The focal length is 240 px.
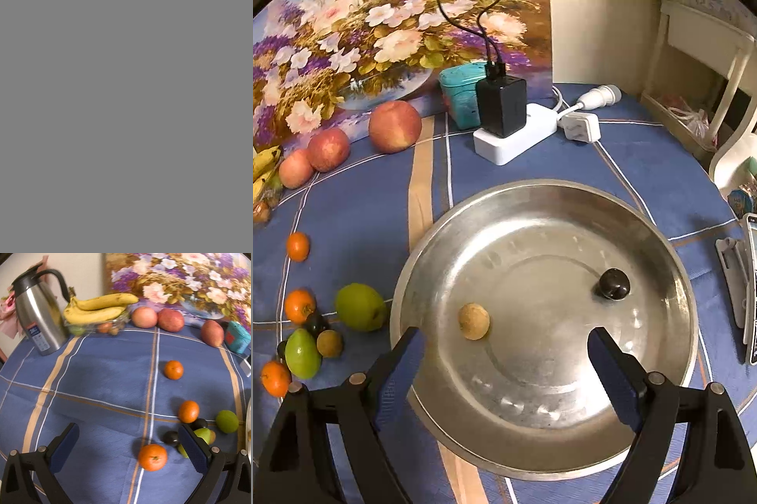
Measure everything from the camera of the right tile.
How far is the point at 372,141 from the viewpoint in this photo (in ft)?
0.87

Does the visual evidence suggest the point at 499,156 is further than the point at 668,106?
No

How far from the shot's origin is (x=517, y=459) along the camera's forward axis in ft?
0.36

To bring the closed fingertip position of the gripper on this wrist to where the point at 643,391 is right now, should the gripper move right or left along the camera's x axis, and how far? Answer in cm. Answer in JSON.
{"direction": "right", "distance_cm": 4.5}

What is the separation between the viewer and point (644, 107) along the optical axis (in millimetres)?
362

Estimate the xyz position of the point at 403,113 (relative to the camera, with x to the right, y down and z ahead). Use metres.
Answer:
(-0.132, -0.185, 0.254)

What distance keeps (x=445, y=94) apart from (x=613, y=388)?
13.77 inches

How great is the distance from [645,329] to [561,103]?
0.34 m

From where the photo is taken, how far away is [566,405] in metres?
0.14

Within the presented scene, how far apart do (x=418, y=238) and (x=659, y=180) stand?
0.967 feet

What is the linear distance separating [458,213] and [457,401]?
0.15 m

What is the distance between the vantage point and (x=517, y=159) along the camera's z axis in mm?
270

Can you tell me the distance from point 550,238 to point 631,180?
0.461 feet

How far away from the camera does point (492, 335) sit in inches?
6.85

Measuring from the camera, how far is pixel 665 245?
0.17m

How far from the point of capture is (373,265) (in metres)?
0.20

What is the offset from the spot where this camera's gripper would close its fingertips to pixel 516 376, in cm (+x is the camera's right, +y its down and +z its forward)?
(0.7, 4.7, 3.1)

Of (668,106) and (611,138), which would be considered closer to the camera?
(611,138)

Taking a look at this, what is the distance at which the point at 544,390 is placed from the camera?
0.497 feet

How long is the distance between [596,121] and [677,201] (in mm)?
142

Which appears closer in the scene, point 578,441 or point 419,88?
point 578,441

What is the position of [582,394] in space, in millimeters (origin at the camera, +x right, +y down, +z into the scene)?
(59, 106, 148)

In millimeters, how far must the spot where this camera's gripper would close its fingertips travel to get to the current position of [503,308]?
57

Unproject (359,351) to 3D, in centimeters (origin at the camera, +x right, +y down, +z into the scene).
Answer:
(-12.8, 8.5, 16.6)

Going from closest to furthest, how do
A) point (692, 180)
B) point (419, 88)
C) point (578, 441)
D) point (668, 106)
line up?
point (578, 441)
point (692, 180)
point (419, 88)
point (668, 106)

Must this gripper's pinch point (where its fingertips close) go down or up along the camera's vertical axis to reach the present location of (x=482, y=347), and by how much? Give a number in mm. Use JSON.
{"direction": "down", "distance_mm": 28}

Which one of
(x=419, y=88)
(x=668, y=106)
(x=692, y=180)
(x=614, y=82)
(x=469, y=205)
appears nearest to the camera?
(x=469, y=205)
